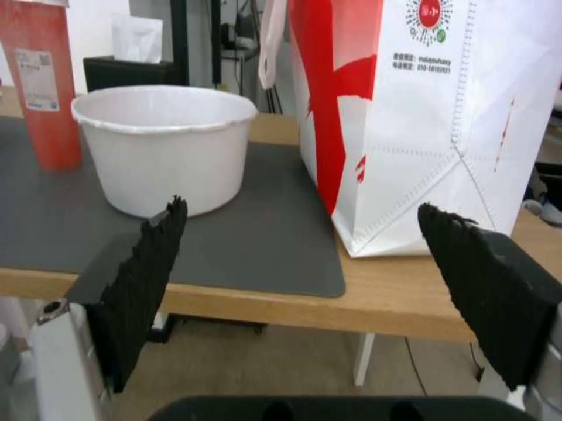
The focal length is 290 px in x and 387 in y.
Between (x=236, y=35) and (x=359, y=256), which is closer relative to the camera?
(x=359, y=256)

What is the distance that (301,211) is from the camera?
1.328ft

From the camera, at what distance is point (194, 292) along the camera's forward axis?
27.2 cm

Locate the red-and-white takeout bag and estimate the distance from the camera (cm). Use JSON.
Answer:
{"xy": [433, 116], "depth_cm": 28.7}

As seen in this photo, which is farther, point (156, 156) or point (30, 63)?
point (30, 63)

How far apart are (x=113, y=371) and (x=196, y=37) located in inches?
53.00

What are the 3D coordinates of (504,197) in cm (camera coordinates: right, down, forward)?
(26.1, -1.0, 32.9)

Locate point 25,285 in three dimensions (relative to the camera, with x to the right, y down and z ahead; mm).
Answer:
(-249, 56, 273)

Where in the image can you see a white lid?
[45, 0]

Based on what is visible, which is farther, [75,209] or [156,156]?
[75,209]

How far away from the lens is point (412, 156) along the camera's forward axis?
297 millimetres

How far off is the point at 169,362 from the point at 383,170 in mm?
1080

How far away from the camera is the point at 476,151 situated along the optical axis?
30.4 cm

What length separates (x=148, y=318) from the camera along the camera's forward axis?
91 mm

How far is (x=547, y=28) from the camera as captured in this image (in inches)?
11.02

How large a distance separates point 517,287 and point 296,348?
4.041 ft

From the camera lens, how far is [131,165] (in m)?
0.313

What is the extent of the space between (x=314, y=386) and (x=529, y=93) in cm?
103.1

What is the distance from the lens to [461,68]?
278mm
